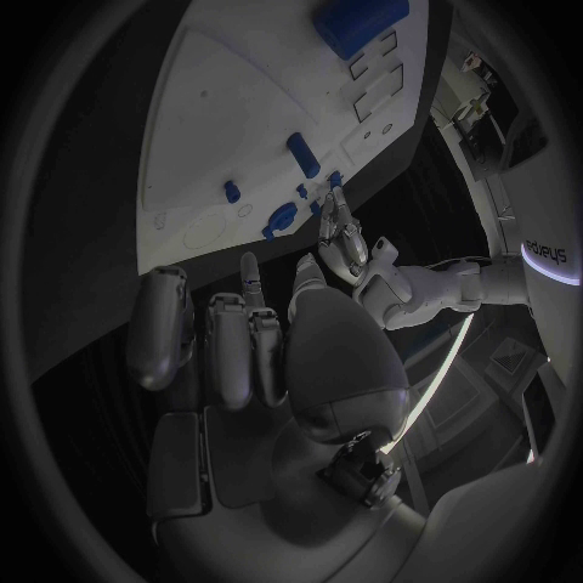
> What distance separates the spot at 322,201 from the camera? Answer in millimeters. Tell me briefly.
I'd estimate 357 mm.
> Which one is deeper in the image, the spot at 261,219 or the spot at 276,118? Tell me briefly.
The spot at 261,219 is more distant.
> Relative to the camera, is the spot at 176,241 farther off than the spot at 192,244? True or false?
false
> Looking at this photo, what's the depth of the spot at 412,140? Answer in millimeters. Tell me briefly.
The depth is 291 mm.
